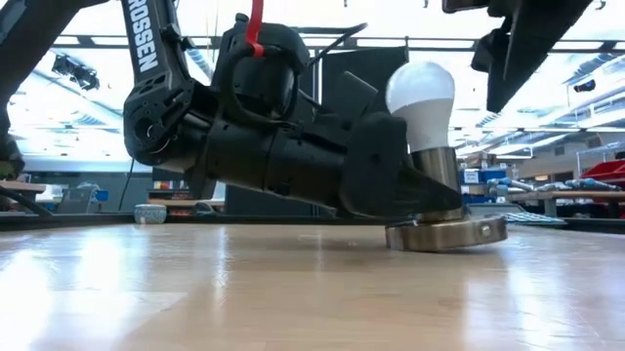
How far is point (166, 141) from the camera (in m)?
0.261
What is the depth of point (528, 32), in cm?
23.3
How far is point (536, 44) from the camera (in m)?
0.232
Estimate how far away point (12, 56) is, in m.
0.352
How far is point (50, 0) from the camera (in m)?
0.342
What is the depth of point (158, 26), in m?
0.288
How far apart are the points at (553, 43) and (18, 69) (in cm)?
52.9
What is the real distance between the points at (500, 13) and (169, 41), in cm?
31.5
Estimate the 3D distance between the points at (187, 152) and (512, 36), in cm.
27.5
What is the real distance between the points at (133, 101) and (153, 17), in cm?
8.4
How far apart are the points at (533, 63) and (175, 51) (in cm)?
30.3
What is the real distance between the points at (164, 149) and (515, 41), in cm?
28.5
